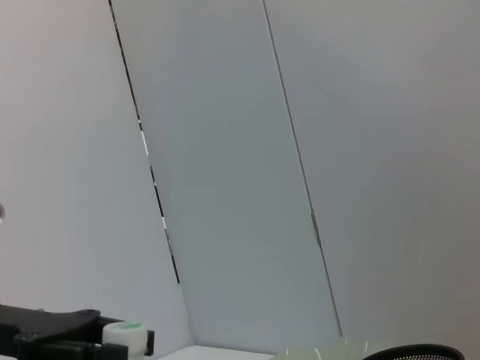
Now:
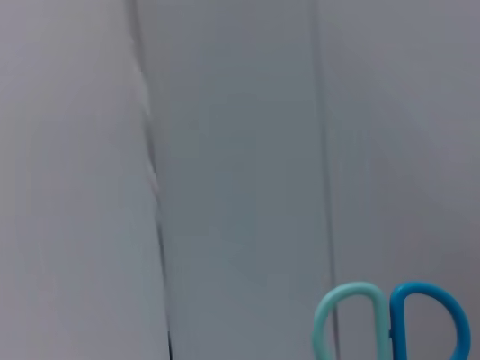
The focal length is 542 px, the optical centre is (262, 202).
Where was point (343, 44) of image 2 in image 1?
[286, 2]
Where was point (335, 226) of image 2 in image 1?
[307, 152]
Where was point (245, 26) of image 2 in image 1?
[209, 13]
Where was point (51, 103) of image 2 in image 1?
[57, 112]
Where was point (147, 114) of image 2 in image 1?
[140, 114]
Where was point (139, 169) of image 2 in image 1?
[140, 163]
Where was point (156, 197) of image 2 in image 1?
[158, 185]
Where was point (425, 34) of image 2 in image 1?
out of view
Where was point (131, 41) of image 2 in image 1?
[117, 55]
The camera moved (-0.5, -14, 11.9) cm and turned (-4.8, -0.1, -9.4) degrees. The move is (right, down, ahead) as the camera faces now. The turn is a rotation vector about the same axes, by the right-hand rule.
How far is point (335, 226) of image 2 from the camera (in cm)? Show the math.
In image 1: (307, 152)
Lens distortion: small
With the camera's turn undone = (307, 152) rotated by (4.8, 0.1, 9.4) degrees = (320, 114)
Disparity in y = 114 - 226 = -112 px
Pixels from centre = 114 - 202 = -88 px
Depth = (focal length * move down - pixels from centre * move ahead) / disparity = (542 * (-14) - (-88) * 11.9) / (-112) = (-7588 - (-1047.2)) / (-112) = -6540.8 / (-112) = 58.4 cm
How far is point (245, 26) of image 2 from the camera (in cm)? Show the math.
In image 1: (209, 13)
Lens distortion: small
With the camera's turn undone = (209, 13) rotated by (4.8, 0.1, 9.4) degrees = (245, -46)
Disparity in y = -46 - 26 = -72 px
Pixels from centre = -46 - 202 = -248 px
Depth = (focal length * move down - pixels from centre * move ahead) / disparity = (542 * (-14) - (-248) * 11.9) / (-72) = (-7588 - (-2951.2)) / (-72) = -4636.8 / (-72) = 64.4 cm
